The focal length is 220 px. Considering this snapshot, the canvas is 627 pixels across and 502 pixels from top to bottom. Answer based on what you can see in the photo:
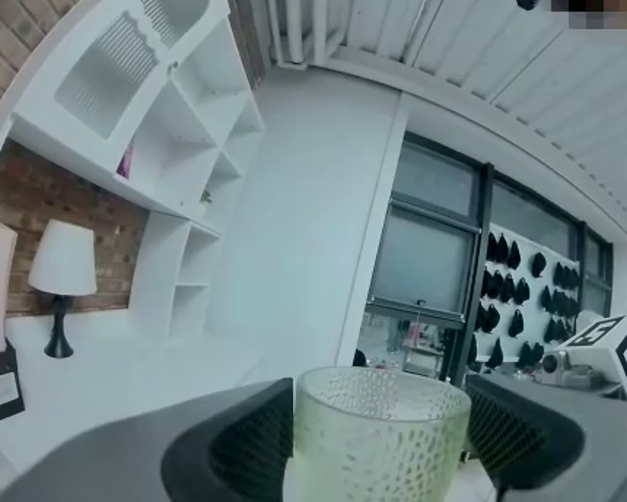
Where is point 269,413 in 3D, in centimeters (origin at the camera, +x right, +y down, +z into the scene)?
(-1.8, 5.3, 6.4)

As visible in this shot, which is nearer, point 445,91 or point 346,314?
point 346,314

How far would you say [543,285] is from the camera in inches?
55.80

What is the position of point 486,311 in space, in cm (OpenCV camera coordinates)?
(141.4, 49.4, 140.8)

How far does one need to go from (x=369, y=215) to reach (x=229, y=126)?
2.841ft

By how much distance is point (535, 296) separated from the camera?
140.6cm

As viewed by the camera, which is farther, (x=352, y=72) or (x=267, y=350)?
(x=352, y=72)

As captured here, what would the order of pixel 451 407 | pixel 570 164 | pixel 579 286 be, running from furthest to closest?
1. pixel 579 286
2. pixel 570 164
3. pixel 451 407

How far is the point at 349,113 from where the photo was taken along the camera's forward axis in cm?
142.7

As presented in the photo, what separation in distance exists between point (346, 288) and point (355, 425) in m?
1.209

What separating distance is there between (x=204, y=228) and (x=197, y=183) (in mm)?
199

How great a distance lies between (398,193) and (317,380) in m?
1.667

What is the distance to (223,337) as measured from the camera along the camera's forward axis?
1.133 m

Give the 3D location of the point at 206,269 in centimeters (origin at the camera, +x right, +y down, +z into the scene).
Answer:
(-54.4, 8.3, 111.8)

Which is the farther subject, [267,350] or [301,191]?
[301,191]

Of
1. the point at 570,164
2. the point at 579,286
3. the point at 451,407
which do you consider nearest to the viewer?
the point at 451,407

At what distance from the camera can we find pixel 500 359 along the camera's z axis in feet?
4.298

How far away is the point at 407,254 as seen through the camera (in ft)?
5.045

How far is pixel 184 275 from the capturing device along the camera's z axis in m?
1.116

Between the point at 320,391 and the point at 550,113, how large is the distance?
229.6cm

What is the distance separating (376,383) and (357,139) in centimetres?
155.1

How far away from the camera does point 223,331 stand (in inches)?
47.87

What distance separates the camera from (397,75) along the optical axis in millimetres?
1359
